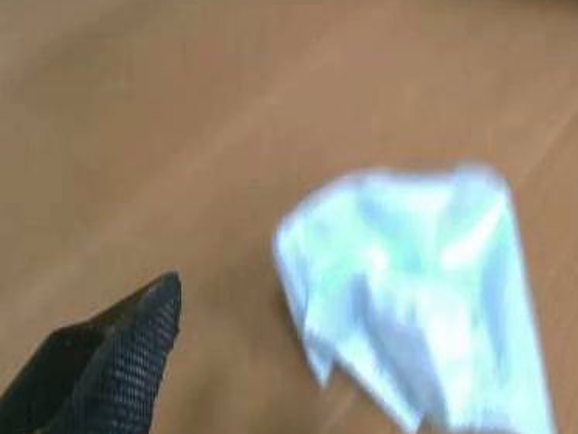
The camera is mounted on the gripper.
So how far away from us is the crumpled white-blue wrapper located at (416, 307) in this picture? 20.1 centimeters or so.
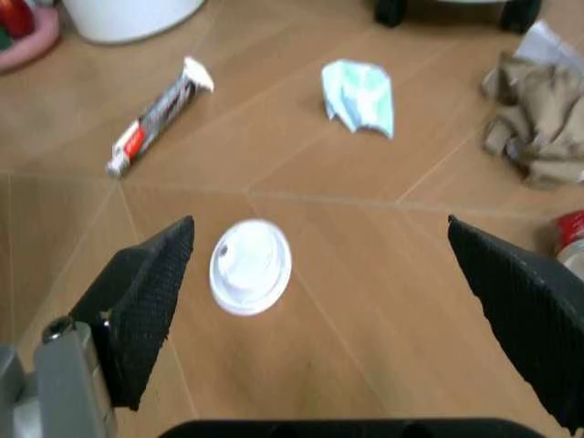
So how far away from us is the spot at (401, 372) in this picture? 27.4 centimeters or so.
